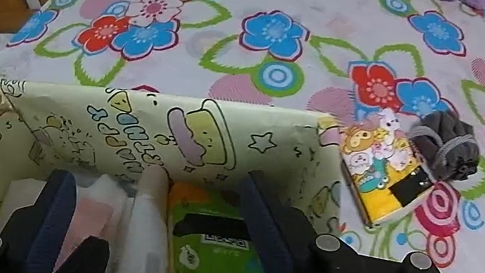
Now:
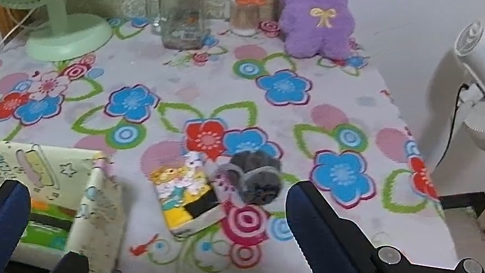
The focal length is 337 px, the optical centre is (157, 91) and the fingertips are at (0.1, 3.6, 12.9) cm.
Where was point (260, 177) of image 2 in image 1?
[465, 149]
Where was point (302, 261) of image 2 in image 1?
out of view
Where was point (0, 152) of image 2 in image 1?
[135, 111]
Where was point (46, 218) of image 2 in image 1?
[217, 222]
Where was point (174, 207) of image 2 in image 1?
[376, 189]
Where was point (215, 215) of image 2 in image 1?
[421, 199]
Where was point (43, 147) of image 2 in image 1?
[223, 105]
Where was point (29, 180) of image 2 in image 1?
[181, 155]
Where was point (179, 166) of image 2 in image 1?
[373, 127]
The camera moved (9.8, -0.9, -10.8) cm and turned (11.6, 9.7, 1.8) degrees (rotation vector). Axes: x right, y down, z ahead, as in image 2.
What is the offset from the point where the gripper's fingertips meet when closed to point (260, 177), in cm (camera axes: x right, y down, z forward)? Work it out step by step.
Match in image 1: (465, 149)
Lens distortion: too large to triangulate
Depth ≈ 29.4 cm
Right of the camera ≈ 9.6 cm
Down from the camera ≈ 8.0 cm
From the fingertips = (right, down, depth) - fingertips = (9.6, 8.0, 29.4) - (0.1, 3.6, 12.9) = (9.5, 4.4, 16.5) cm
Between the fingers? no
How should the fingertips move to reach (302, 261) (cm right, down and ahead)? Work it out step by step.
Match in image 1: out of view, so can't triangulate
Depth ≈ 25.2 cm
Right of the camera ≈ 13.0 cm
Down from the camera ≈ 15.1 cm
From the fingertips = (right, down, depth) - fingertips = (13.0, 15.1, 25.2) - (0.1, 3.6, 12.9) = (12.9, 11.5, 12.3) cm
Between the fingers? no
